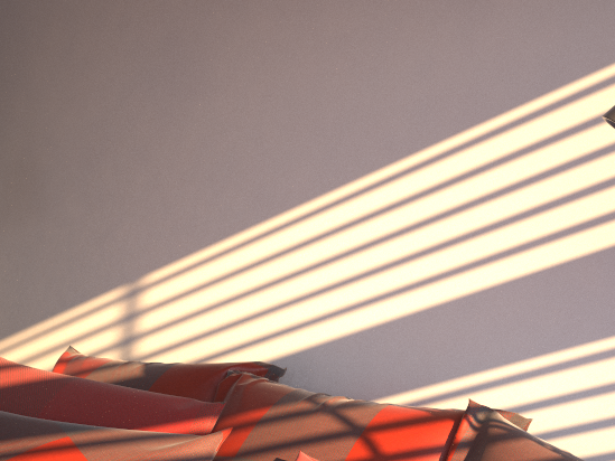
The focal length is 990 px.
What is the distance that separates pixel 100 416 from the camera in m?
2.16

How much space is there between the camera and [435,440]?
6.16 feet

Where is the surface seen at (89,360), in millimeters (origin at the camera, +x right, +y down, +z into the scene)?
(-586, 349, 2652)

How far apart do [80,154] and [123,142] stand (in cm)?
22

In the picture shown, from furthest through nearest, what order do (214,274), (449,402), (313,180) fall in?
(214,274), (313,180), (449,402)

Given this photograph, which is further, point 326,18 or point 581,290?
point 326,18

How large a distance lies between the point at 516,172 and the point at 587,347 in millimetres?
407

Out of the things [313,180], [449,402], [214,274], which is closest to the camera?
[449,402]

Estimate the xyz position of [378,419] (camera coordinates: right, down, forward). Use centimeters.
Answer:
(14, 38, 195)

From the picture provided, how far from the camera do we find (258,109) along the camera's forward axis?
8.75 feet

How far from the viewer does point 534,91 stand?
2.13 metres

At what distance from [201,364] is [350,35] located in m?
0.88

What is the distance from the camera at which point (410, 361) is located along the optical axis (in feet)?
7.34

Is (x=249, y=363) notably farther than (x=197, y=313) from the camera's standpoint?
No

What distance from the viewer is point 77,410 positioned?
2.18 metres

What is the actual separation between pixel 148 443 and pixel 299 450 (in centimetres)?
31

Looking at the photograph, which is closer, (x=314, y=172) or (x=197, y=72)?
(x=314, y=172)

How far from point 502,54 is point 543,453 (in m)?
0.90

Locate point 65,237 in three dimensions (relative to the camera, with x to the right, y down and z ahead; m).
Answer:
(-0.76, 0.03, 3.17)

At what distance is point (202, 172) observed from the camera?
2.78 m

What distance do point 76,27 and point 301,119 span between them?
1.06m

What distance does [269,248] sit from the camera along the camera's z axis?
2.58m

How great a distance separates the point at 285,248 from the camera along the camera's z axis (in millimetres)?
2540
